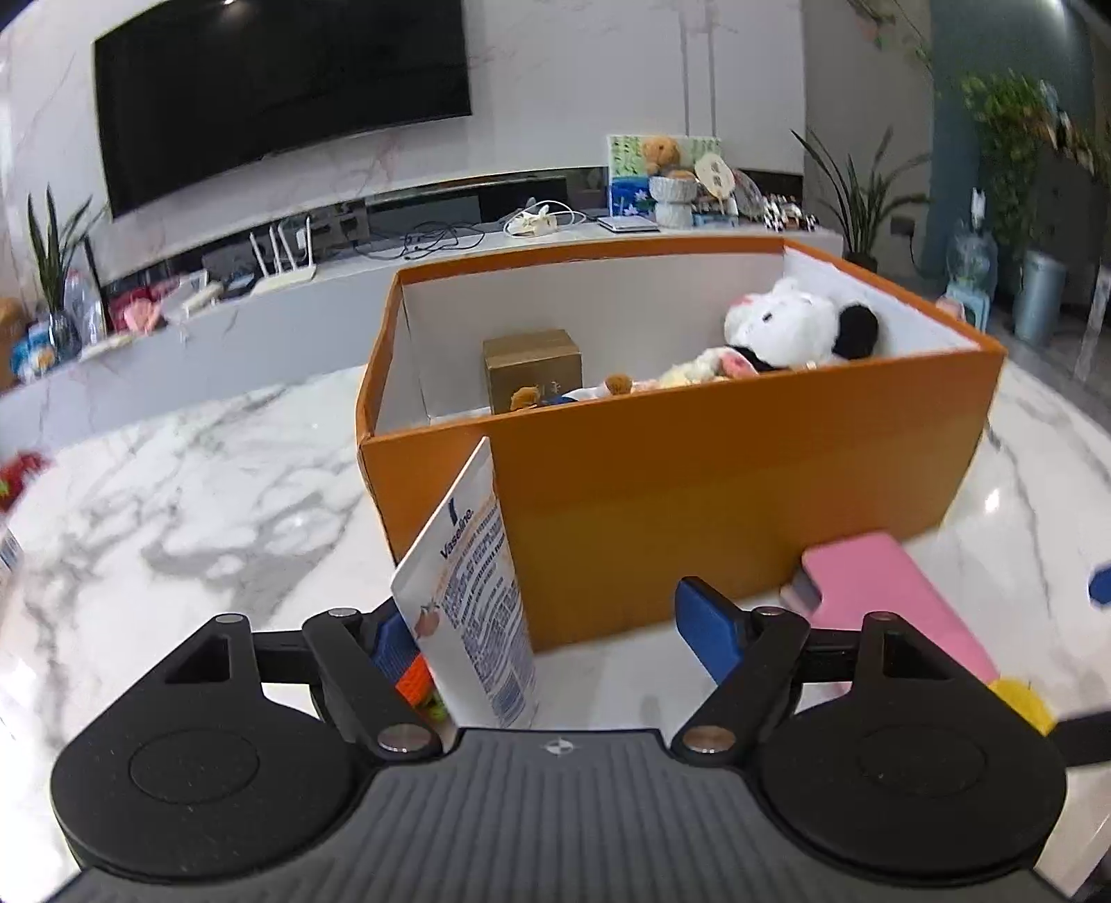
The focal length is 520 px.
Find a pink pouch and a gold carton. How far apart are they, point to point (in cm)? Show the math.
Pink pouch: pixel (896, 598), depth ≈ 18.9 cm
Gold carton: pixel (533, 365), depth ≈ 30.8 cm
Gap in the image plane ≈ 20.3 cm
Depth gap = 30.8 - 18.9 = 11.9 cm
Straight-line distance = sqrt(gap in the image plane^2 + depth gap^2) = sqrt(20.3^2 + 11.9^2) = 23.5 cm
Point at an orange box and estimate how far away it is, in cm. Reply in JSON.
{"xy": [730, 473], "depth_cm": 17.4}
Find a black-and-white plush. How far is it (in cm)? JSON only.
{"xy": [792, 327], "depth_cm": 26.9}
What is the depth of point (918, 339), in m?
0.244
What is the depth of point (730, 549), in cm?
19.8
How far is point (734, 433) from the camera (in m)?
0.165
